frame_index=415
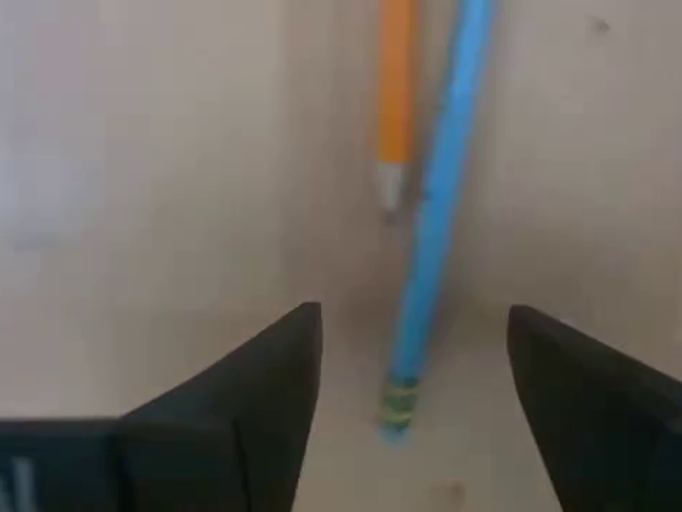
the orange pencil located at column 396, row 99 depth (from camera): 98 millimeters
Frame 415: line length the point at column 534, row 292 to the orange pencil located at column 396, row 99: 53 millimeters
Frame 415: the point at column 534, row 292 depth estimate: 102 millimeters
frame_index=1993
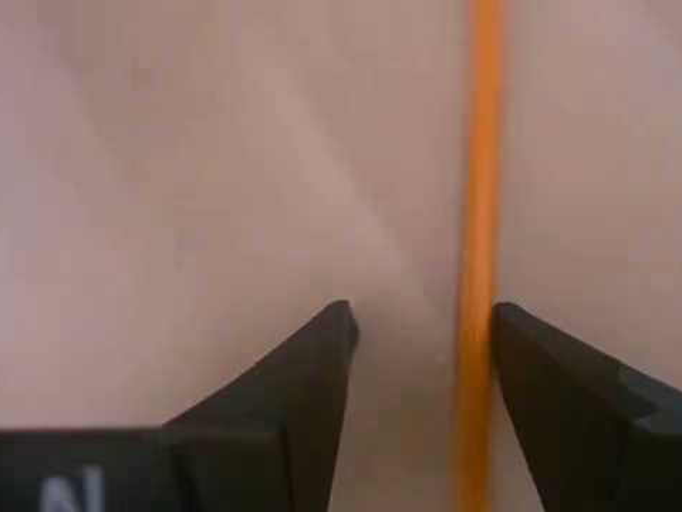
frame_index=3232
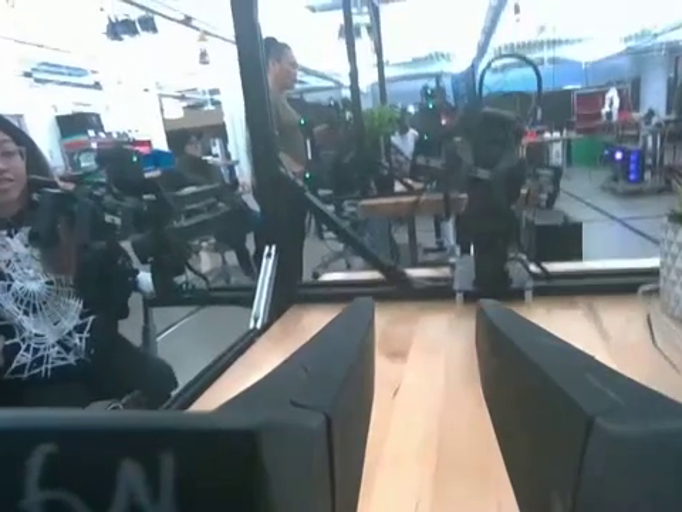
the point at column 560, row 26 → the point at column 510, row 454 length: 4855 millimeters
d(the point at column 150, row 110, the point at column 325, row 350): 4693 millimeters
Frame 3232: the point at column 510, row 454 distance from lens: 76 millimeters
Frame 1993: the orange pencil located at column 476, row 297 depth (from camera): 102 millimeters
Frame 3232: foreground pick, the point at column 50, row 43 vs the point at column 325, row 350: the point at column 325, row 350
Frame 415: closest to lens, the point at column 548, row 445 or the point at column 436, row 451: the point at column 548, row 445
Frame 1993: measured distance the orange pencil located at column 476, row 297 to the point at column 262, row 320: 49 millimeters
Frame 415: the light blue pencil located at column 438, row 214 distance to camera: 101 millimeters
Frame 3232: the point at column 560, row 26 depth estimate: 3984 millimeters
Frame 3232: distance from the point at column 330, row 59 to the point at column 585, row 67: 2554 millimeters
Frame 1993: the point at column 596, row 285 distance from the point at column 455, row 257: 33 millimeters
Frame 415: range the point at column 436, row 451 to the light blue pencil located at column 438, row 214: 58 millimeters
